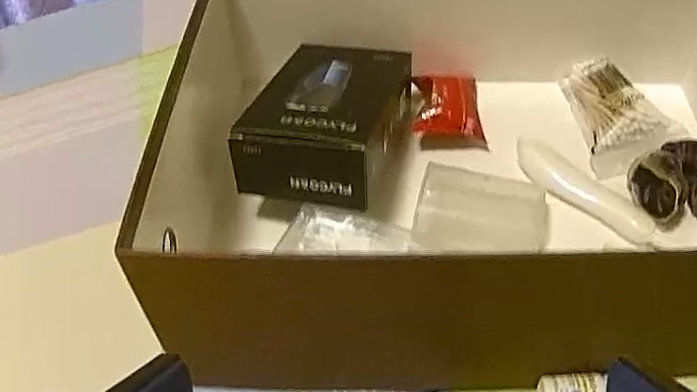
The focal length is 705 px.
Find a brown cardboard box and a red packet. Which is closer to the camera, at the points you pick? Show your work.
Brown cardboard box: at (500, 306), depth ≈ 29.0 cm
Red packet: at (450, 108), depth ≈ 46.3 cm
Depths: 29.0 < 46.3
Closer: brown cardboard box
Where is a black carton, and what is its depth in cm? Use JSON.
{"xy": [321, 129], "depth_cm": 37.9}
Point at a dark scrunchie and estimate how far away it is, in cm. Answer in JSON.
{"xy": [673, 179], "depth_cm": 40.0}
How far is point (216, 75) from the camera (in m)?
0.417
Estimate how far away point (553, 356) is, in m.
0.325
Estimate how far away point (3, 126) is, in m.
0.488
